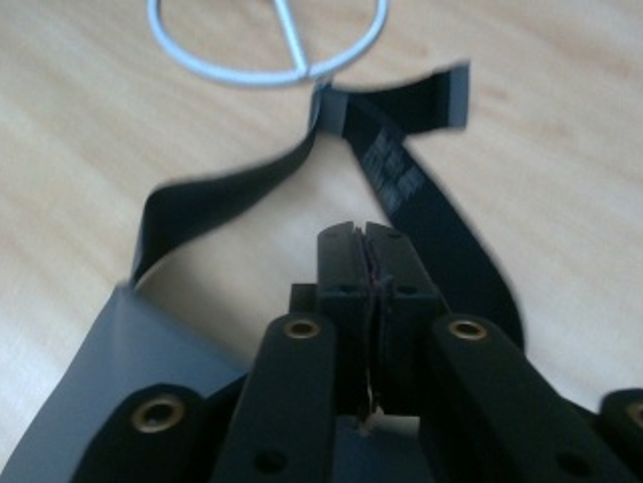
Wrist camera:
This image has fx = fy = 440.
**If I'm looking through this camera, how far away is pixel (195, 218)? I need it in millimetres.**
about 180 millimetres

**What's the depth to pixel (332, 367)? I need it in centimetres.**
about 6.4 centimetres

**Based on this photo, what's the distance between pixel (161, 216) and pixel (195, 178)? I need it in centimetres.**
about 3.8 centimetres

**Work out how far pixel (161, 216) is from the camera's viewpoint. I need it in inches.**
about 6.7 inches

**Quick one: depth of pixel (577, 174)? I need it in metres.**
about 0.212 metres

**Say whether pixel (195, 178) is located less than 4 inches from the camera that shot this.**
no

